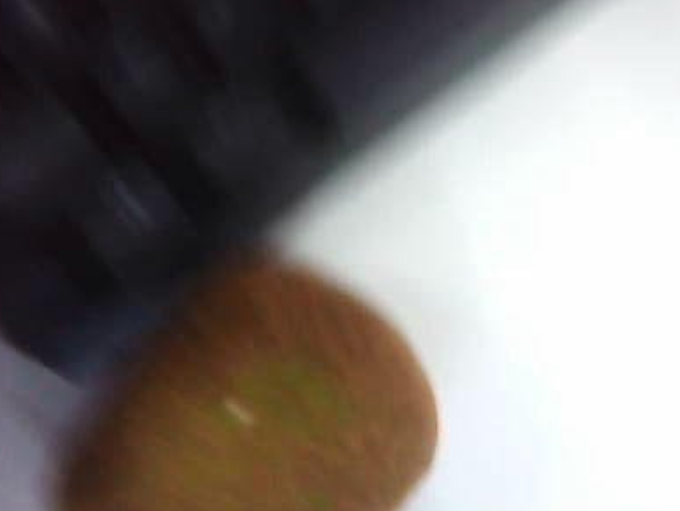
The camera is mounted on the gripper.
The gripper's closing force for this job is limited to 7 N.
Question: Range to point 222,98? [millimetres]
Answer: about 138 millimetres

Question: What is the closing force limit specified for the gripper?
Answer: 7 N.

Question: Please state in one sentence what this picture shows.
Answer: The picture is a blurry close-up of a rounded brown object with a greenish tint, resembling a kiwi, beside a dark object and a bright white surface.

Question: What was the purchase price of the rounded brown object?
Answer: The price cannot be determined from the photo.

Question: Would the kiwi at 252,445 be more than 200 millimetres from the camera in this shot? (Y/N)
Answer: N

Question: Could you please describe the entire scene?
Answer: A rounded brown object with a greenish patch, which looks like a kiwi, occupies the lower part of the view. A dark, blurred object fills the upper left, while the right side is a bright white area. The whole image is noticeably out of focus or blurred by motion.

